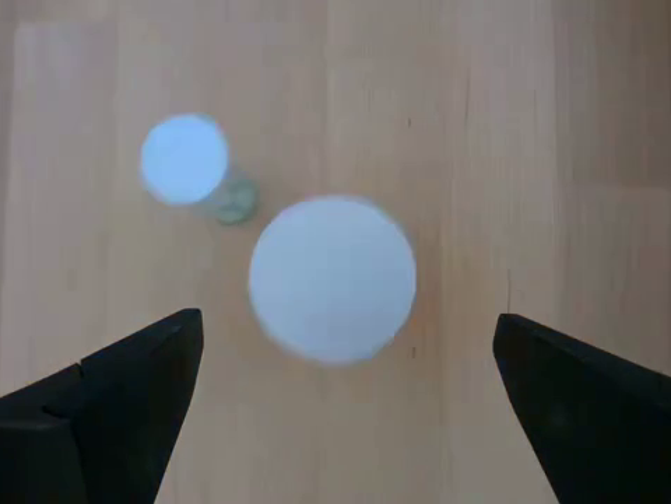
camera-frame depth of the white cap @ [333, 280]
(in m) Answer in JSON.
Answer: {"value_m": 0.123}
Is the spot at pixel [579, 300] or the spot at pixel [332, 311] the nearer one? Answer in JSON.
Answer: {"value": "spot at pixel [332, 311]"}
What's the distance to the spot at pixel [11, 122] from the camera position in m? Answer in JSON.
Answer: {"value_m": 0.192}
